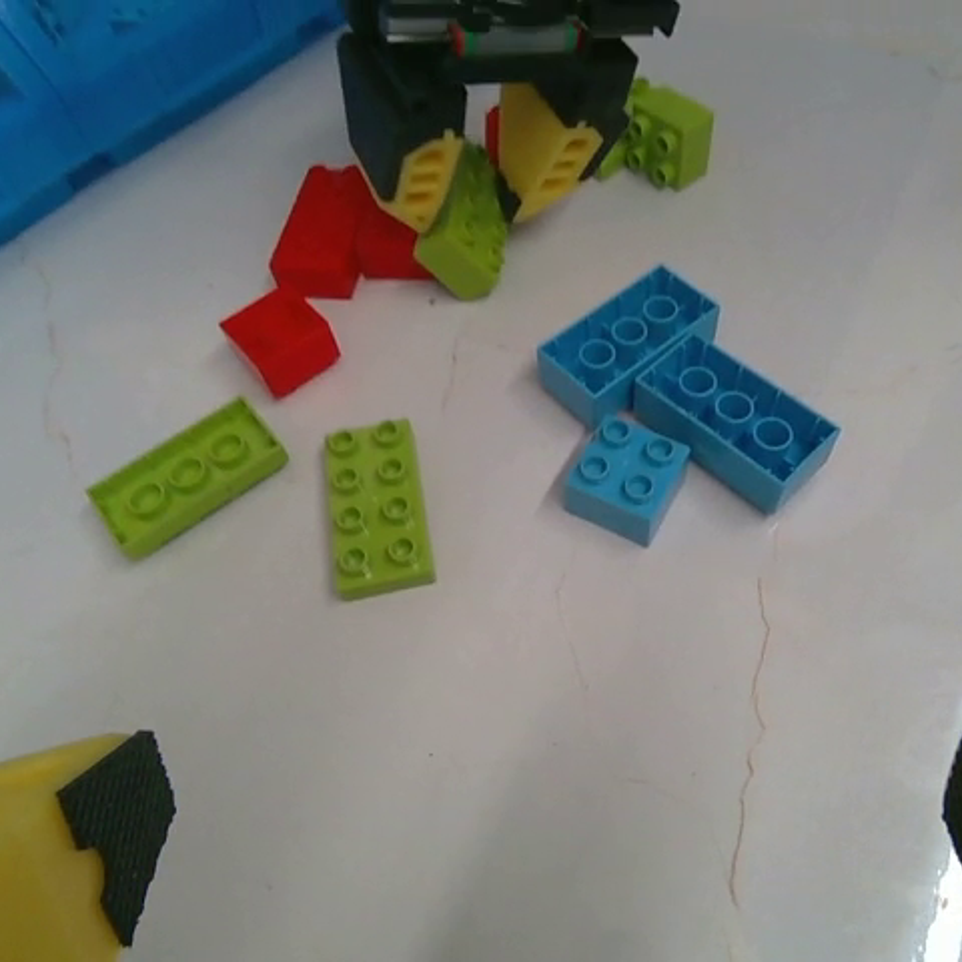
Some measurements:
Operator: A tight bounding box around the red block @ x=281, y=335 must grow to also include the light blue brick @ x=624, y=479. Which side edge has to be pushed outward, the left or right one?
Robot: right
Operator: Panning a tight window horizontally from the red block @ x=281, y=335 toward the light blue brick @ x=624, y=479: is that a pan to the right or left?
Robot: right
